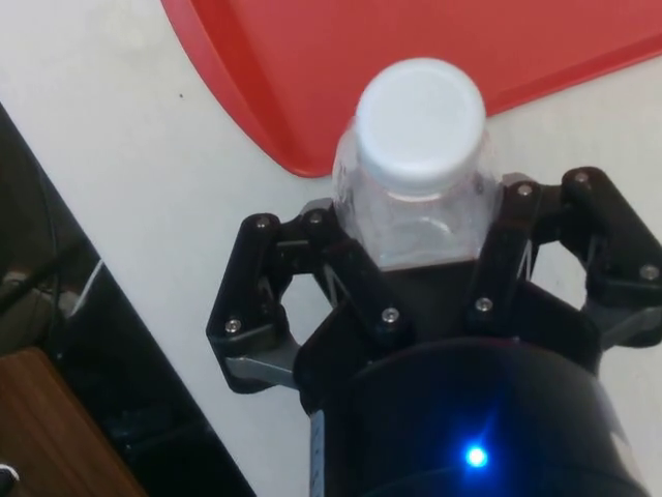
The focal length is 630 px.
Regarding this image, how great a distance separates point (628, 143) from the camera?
42.8cm

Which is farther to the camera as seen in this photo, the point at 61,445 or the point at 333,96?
the point at 61,445

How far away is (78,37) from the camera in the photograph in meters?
0.492

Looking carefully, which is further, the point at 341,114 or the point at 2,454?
the point at 2,454

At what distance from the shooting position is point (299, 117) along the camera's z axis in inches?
18.77

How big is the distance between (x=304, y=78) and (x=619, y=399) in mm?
365

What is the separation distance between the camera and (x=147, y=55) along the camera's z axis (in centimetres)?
48.4

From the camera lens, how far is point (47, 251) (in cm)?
161.8

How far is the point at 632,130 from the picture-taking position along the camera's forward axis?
1.387ft

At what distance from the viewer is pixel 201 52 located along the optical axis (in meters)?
0.440

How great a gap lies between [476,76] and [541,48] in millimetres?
44

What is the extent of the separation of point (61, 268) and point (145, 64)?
98.2 centimetres

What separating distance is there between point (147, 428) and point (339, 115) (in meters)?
1.312

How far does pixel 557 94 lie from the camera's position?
16.68 inches

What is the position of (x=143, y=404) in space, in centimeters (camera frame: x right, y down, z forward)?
(-46.5, 35.4, 155.0)

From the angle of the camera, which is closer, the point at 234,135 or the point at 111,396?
the point at 234,135

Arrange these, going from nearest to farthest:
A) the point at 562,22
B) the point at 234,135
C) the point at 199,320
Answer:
the point at 562,22, the point at 234,135, the point at 199,320

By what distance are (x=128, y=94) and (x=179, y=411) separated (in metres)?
1.169

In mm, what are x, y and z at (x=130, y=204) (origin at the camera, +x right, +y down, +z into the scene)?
(-178, -49, 557)

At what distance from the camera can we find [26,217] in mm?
1585

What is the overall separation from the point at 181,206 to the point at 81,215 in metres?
0.104

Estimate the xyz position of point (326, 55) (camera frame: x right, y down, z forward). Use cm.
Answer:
(-0.5, -14.5, 45.0)

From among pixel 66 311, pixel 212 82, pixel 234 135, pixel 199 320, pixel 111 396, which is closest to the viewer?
pixel 212 82
